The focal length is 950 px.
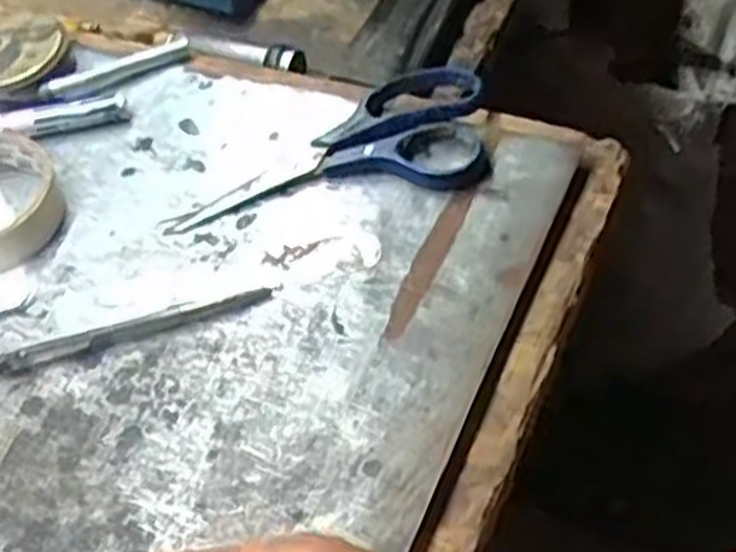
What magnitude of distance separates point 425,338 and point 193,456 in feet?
0.37

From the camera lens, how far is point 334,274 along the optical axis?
457 mm

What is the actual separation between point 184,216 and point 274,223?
51 mm

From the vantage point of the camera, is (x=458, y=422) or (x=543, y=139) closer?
(x=458, y=422)

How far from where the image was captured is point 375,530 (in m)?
0.37

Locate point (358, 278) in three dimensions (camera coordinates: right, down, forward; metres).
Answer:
(-0.005, 0.001, 0.454)

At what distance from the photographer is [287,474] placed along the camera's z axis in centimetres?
39.4

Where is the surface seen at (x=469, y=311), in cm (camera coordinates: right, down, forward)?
(4.6, 1.6, 43.3)

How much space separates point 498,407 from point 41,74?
335 millimetres

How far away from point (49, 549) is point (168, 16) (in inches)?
15.41

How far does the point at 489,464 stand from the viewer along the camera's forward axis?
39.3 cm

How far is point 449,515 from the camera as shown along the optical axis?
1.256 feet

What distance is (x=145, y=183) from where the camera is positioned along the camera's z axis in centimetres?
51.4

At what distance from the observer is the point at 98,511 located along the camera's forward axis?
39.3cm

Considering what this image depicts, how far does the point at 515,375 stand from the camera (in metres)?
0.42

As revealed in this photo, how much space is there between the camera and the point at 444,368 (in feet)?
1.37

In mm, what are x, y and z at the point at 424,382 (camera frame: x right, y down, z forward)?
(24, 46, 414)

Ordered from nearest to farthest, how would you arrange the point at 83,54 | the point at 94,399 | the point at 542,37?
the point at 94,399, the point at 83,54, the point at 542,37

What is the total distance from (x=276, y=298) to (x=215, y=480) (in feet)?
0.31

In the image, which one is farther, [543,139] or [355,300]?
[543,139]

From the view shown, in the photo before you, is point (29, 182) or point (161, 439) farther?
point (29, 182)

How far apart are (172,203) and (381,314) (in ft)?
0.45

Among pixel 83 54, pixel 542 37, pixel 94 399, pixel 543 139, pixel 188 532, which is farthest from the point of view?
pixel 542 37
